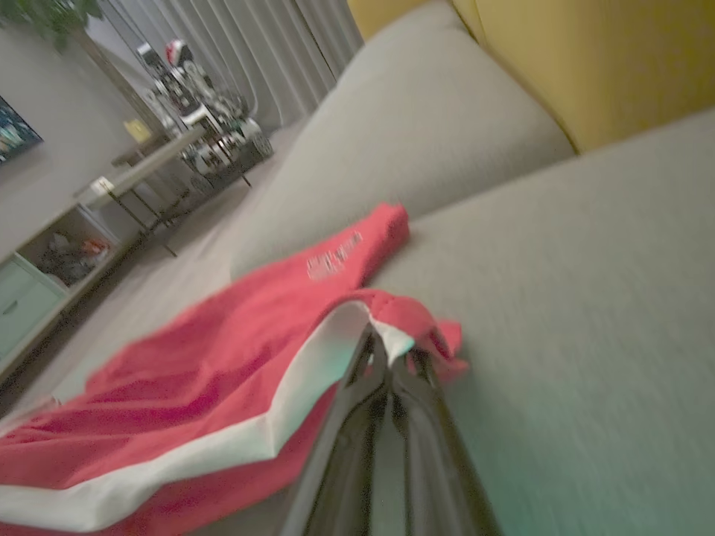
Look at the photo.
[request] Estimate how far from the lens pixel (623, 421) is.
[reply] Around 0.5 ft.
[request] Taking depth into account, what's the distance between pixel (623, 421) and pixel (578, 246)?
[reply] Around 0.4 ft.
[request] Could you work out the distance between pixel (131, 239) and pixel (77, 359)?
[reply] Around 3.2 ft.
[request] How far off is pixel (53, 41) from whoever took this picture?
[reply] Around 8.5 ft.
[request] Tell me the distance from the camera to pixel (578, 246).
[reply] Around 0.7 ft.
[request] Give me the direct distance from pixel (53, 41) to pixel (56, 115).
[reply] Around 1.9 ft.
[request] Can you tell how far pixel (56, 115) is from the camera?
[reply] Around 8.3 ft.
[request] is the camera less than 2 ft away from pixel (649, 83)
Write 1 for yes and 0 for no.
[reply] 1
